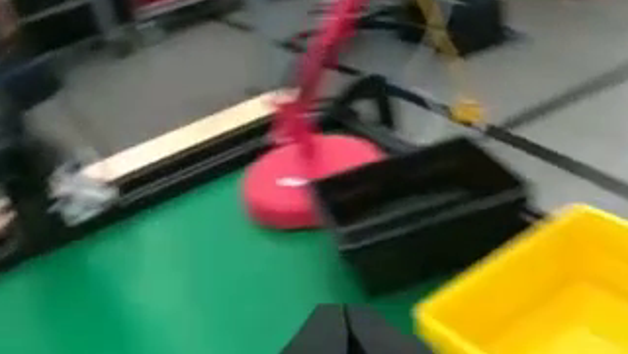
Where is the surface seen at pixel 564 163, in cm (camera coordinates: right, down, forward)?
(79.0, -4.0, 206.5)

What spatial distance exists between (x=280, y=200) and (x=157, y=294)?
14.3 cm

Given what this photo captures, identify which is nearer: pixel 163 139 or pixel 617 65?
pixel 163 139

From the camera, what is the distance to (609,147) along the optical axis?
2086mm

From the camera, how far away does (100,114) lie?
10.209ft

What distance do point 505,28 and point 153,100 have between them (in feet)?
5.503

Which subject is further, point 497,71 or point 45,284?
point 497,71

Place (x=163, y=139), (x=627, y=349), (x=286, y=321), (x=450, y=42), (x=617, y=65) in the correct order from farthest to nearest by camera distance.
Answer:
(x=450, y=42) > (x=617, y=65) > (x=163, y=139) > (x=286, y=321) > (x=627, y=349)

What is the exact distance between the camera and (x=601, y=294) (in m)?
0.435

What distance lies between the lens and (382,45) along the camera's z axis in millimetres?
3226

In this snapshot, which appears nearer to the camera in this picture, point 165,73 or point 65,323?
point 65,323

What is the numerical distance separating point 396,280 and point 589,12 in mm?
2978

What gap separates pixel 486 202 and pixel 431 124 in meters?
2.032

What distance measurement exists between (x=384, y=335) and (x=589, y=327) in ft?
1.248

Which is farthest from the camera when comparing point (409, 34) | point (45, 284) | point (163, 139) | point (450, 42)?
point (409, 34)

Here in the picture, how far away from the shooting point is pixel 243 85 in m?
3.071

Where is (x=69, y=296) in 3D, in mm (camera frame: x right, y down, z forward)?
(-228, 111, 570)

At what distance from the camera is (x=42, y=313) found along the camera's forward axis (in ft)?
1.819

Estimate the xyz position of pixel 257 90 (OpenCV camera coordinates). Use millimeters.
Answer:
(-271, -398, 2989)

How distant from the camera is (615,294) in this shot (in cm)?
42.8

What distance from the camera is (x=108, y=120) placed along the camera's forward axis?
9.981 feet

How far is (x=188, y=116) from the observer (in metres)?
2.872

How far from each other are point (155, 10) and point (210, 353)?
3680mm
